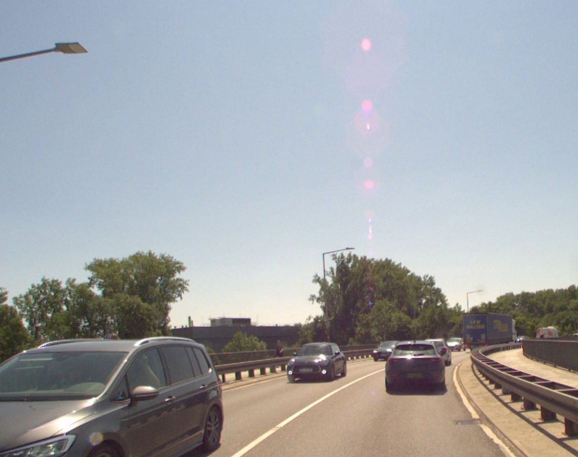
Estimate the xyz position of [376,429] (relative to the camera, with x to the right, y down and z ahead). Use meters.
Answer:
(1.43, 3.28, 8.28)

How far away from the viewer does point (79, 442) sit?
4.86 metres

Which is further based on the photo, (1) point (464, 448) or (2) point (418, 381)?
(2) point (418, 381)

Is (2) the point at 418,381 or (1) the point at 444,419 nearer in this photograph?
(1) the point at 444,419

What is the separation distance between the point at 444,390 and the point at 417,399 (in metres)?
2.27

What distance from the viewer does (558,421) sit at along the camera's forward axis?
284 inches

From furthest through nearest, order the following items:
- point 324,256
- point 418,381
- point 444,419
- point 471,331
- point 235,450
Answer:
point 471,331, point 324,256, point 418,381, point 444,419, point 235,450

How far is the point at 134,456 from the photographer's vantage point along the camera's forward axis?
5249mm

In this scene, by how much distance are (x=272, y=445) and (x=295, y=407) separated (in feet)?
14.2

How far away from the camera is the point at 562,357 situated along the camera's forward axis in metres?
16.7

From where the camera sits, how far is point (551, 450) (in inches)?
221

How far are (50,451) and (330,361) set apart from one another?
15464mm

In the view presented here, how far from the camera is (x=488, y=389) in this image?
12457 mm

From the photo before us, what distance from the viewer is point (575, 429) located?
631cm

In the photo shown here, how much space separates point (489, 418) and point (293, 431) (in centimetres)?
346

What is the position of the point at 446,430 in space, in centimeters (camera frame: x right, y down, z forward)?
(255, 322, 795)

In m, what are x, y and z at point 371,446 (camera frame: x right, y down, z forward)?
(1.12, 2.96, 6.83)

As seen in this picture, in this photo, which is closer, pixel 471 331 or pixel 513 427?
pixel 513 427

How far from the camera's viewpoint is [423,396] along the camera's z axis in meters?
12.7

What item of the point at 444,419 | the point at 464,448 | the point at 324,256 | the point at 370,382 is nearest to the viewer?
the point at 464,448

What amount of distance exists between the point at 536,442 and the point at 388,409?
466 centimetres

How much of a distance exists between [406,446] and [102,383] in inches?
162

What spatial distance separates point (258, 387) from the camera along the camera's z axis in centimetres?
1768
